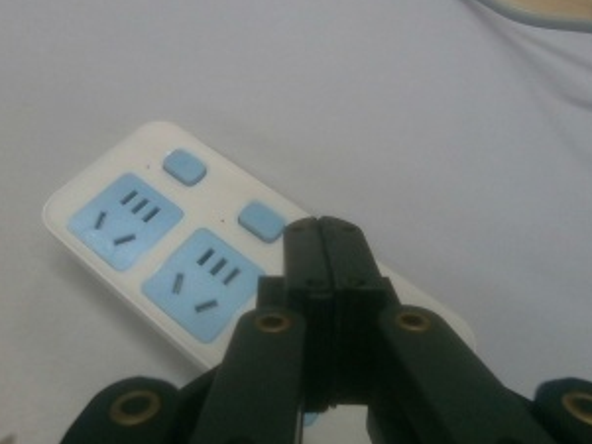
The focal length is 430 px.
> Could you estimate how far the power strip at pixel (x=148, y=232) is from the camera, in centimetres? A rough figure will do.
16 centimeters
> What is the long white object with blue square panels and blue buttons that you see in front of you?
It is a power strip.
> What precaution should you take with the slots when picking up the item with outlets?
Keep metal out of the slots.
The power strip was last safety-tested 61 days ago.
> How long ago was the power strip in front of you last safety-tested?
It was last safety-tested 61 days ago.
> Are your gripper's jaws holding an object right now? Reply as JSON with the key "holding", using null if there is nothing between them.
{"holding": null}
